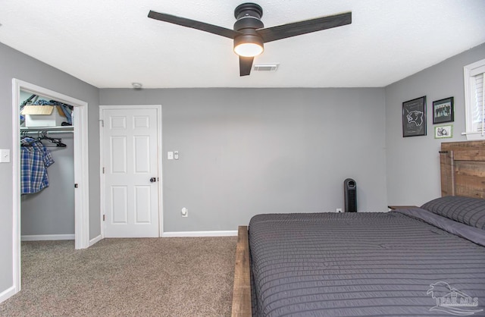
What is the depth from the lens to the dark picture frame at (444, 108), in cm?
248.8
